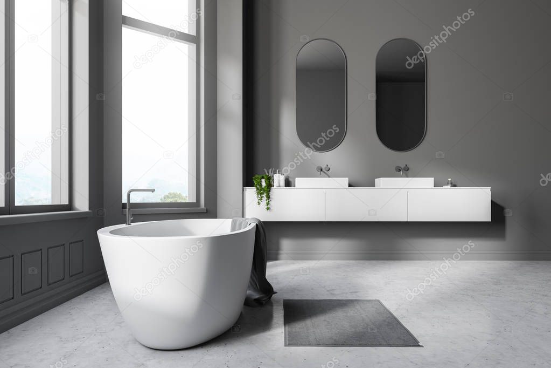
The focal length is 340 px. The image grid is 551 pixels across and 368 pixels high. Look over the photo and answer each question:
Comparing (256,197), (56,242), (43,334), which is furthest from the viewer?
(256,197)

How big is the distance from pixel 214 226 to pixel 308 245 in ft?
5.06

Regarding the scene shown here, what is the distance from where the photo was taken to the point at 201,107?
11.7 ft

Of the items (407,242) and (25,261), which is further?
(407,242)

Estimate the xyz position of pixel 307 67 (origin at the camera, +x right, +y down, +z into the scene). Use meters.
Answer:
(0.37, -1.31, 3.84)

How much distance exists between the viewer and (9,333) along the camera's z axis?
1845mm

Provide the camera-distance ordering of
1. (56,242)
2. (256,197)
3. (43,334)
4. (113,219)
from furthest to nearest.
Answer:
(256,197)
(113,219)
(56,242)
(43,334)

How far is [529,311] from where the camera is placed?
2.19 m

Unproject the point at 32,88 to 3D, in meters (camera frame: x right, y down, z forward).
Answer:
(-1.66, -0.65, 2.32)

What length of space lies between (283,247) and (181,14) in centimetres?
267

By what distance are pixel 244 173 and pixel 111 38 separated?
178 centimetres

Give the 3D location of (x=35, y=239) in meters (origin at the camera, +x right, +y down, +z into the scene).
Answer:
(-1.51, 0.35, 2.15)

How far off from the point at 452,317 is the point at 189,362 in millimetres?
1556

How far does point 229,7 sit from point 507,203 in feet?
12.2

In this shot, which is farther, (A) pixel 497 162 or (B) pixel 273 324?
(A) pixel 497 162

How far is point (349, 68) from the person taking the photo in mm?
3814

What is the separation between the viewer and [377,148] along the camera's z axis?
3.80 metres

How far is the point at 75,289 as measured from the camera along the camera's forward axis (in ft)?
8.15

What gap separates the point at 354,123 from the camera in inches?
150

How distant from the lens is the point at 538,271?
327 centimetres

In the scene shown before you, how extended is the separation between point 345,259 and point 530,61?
119 inches

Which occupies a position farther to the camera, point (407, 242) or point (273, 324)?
point (407, 242)

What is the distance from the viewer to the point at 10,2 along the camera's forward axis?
2.11 meters
